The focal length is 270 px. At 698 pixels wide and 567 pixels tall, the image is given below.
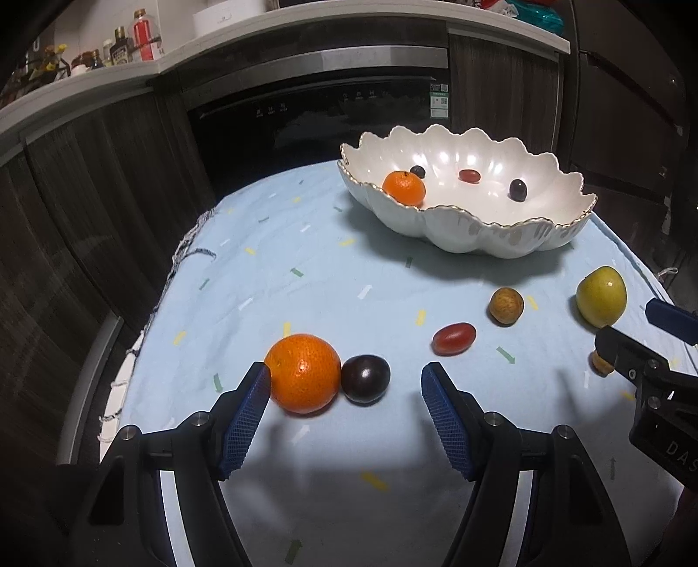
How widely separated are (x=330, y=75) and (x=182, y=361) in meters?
0.552

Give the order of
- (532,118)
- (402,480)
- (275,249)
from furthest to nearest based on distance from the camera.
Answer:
(532,118)
(275,249)
(402,480)

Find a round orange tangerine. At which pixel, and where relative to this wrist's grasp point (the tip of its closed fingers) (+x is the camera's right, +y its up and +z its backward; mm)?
(302,372), offset (-21, -3, 1)

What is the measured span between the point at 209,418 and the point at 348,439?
8.4cm

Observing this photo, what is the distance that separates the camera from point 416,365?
0.158 metres

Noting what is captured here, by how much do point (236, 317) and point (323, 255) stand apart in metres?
0.095

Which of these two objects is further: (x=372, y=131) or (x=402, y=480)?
(x=372, y=131)

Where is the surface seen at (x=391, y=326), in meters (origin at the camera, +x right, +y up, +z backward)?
(0.031, -0.021, -0.181)

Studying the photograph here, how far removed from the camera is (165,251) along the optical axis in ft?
1.509

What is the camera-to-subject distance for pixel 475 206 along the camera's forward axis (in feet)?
0.882

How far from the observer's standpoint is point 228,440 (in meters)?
0.068

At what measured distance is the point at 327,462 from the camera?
0.403ft

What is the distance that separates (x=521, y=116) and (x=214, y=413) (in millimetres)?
753

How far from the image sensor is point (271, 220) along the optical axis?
0.301 m

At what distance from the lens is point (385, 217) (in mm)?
207

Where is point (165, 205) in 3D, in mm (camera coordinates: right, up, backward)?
(-380, 191, -457)

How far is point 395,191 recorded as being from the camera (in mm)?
257

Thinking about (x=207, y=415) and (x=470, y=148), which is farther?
(x=470, y=148)

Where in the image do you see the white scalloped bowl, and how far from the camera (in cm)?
[501, 235], 15.9 cm
